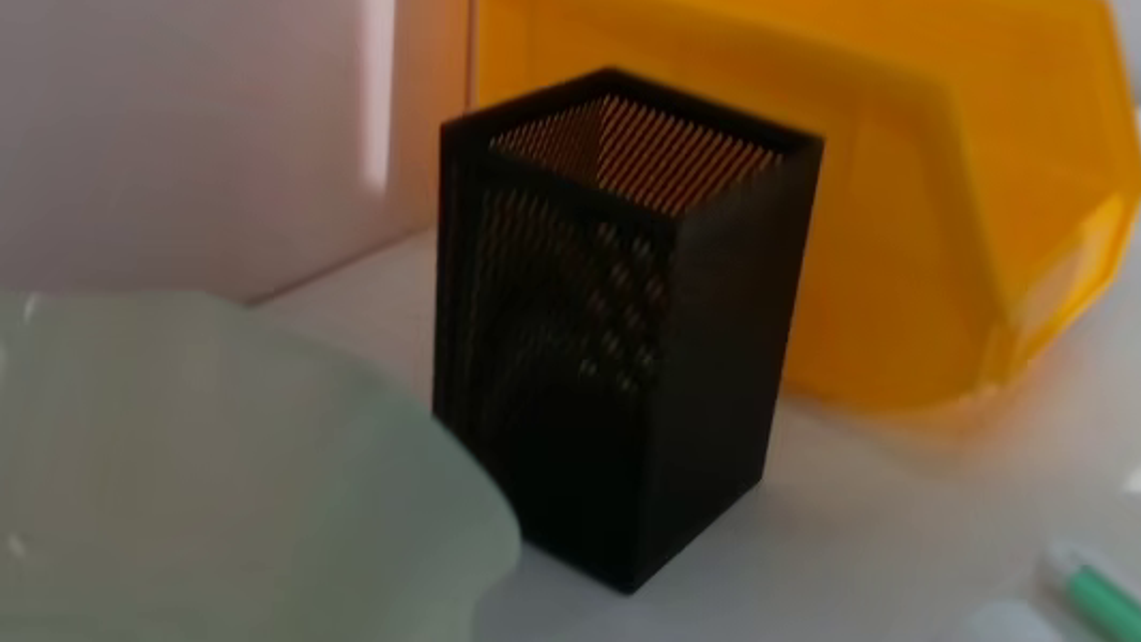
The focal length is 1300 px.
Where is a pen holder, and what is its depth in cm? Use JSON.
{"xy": [624, 328], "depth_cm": 31.0}
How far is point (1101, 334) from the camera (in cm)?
49.5
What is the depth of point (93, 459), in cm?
32.5
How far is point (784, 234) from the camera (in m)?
0.340
